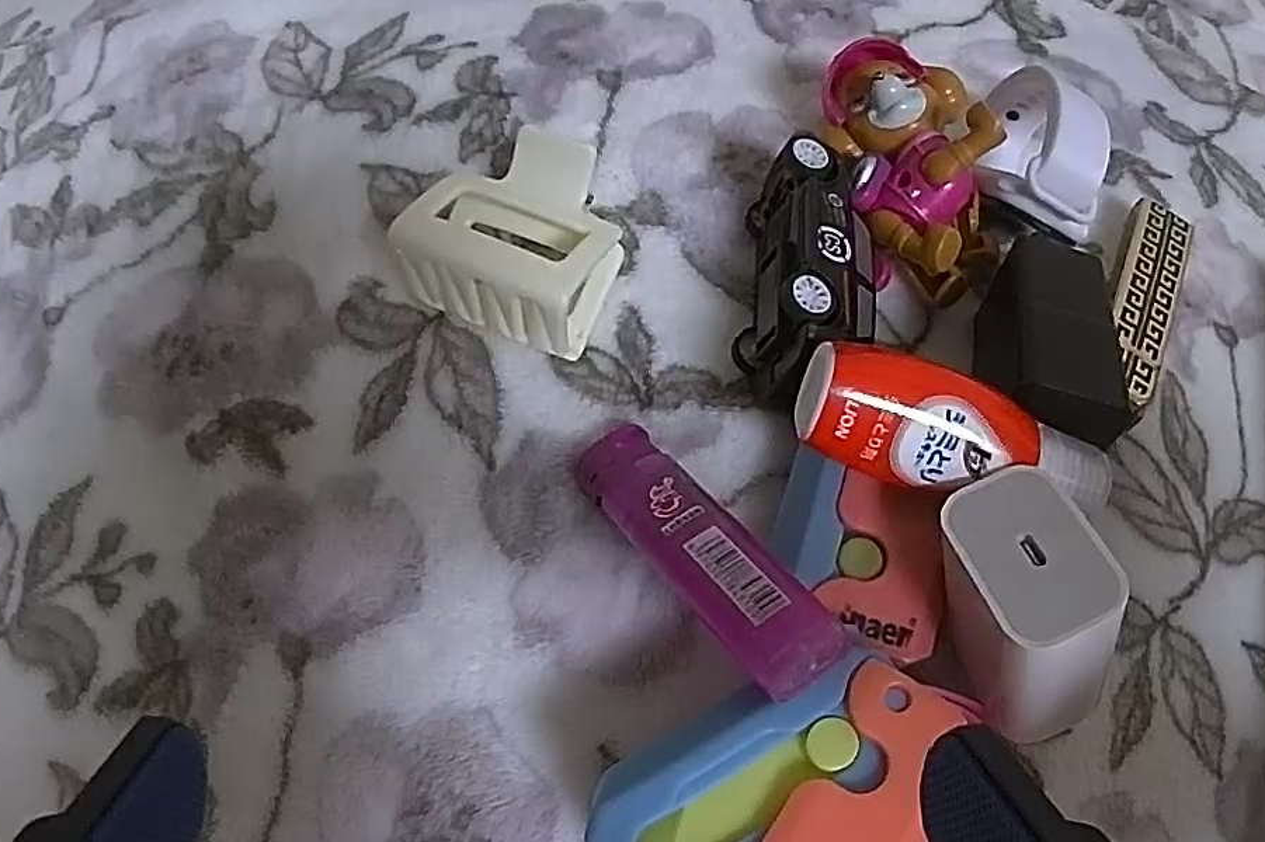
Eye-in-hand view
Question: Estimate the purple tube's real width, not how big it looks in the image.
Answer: Approximately 19 millimetres.

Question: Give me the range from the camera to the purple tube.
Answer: Approximately 155 millimetres.

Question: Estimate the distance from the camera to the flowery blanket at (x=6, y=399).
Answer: Approximately 232 millimetres.

